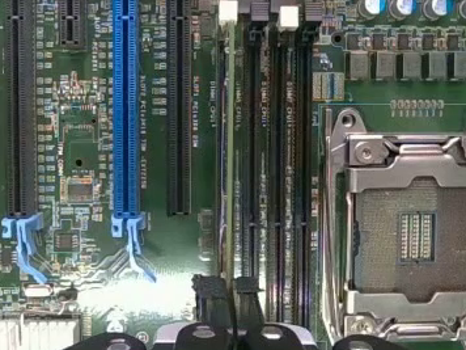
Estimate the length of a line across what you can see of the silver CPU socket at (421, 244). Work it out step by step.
Actual span ≈ 8.2 cm
Endpoints: (420, 339), (424, 134)
Span in pixels = √((424 − 420)² + (339 − 134)²) = 205 px
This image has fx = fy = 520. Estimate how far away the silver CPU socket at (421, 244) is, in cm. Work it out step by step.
Distance = focal length × actual span / span in pixels = 520 × 8.2 / 205 = 20.8 cm
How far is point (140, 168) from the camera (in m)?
0.20
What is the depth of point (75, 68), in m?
0.20
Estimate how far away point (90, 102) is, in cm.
20.3
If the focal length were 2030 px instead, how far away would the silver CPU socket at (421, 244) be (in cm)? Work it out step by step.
Distance = focal length × actual span / span in pixels = 2030 × 8.2 / 205 = 81.2 cm
